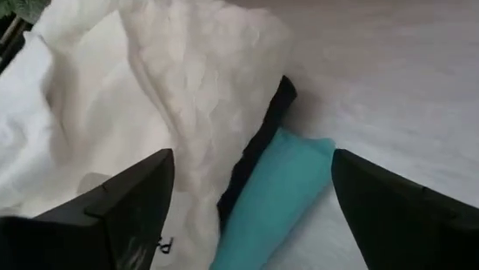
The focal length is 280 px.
Left or right: which way does the white cloth at (144, 70) travel to reach the teal garment at (291, 174) in this shot? -> right
To put the teal garment at (291, 174) at the white cloth at (144, 70), which way in the frame must it move? Answer with up or down. -> up
